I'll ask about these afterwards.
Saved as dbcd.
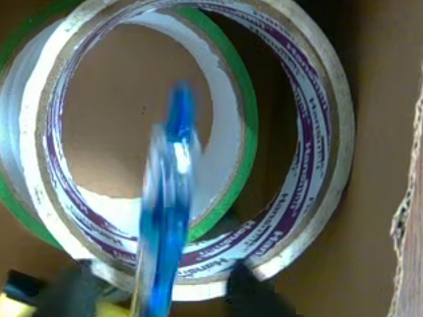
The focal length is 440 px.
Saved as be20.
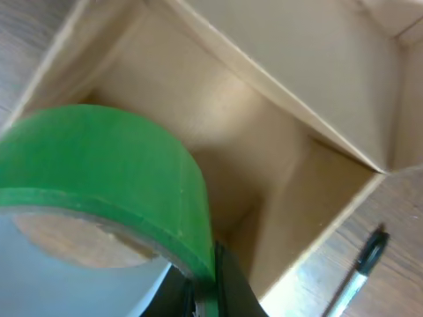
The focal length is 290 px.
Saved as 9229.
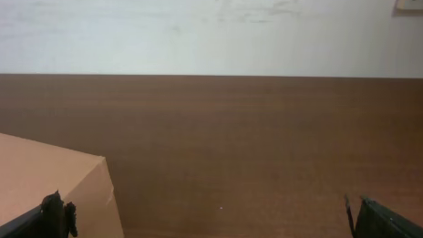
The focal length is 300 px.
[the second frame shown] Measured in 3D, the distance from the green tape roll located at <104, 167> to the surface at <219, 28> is 10.8 cm.
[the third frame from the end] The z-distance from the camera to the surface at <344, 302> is 12.3 cm.
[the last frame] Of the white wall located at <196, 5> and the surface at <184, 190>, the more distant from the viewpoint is the white wall located at <196, 5>.
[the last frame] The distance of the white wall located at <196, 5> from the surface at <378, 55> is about 38.1 cm.
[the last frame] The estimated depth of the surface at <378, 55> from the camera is 59.2 cm.
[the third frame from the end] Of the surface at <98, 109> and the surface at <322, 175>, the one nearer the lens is the surface at <322, 175>.
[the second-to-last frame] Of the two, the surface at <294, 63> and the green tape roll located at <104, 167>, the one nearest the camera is the green tape roll located at <104, 167>.
